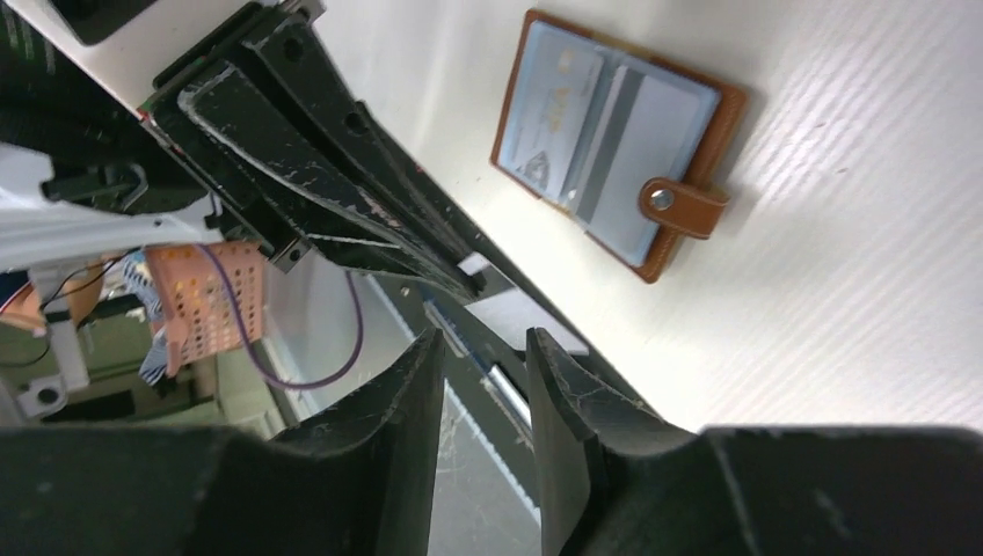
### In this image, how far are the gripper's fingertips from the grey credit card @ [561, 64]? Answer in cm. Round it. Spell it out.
twenty centimetres

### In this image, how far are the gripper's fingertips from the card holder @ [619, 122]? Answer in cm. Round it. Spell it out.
seventeen centimetres

